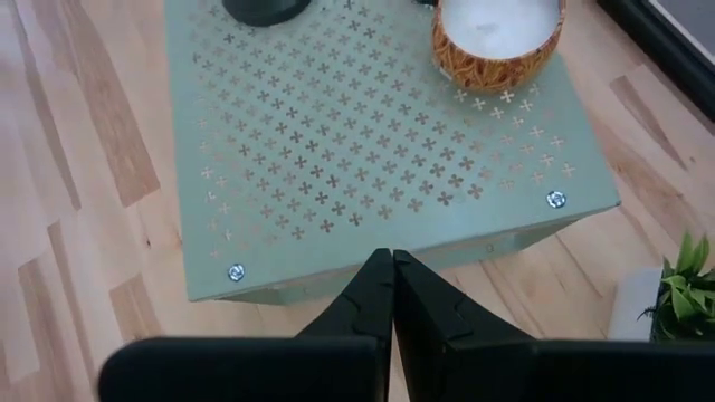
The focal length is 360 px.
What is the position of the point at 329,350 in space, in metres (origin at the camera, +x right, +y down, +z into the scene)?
(-0.003, 0.014, 0.034)

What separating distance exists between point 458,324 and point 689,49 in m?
0.429

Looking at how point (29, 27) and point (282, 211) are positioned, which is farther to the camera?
point (29, 27)

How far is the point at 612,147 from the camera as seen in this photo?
1.094 ft

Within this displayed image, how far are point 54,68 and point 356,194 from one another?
48.1cm

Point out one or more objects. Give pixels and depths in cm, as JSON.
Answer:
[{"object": "orange-patterned candle cup", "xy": [498, 32], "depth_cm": 17.6}]

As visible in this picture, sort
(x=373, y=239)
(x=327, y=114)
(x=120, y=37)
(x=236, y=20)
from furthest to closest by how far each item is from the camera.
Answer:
1. (x=120, y=37)
2. (x=236, y=20)
3. (x=327, y=114)
4. (x=373, y=239)

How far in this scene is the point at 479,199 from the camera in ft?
0.609

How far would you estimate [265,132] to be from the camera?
0.696 ft

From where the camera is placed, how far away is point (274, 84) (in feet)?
0.718

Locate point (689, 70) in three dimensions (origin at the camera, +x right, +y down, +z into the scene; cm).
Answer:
(30.3, -12.1, 32.8)

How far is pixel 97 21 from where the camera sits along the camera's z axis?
454mm

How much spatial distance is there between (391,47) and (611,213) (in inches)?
9.99

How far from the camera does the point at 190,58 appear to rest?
0.231 metres

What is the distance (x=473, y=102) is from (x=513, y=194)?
56 millimetres

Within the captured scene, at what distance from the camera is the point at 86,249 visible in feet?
1.248

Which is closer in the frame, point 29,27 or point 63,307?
point 63,307

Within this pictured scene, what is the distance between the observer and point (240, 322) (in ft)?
1.116
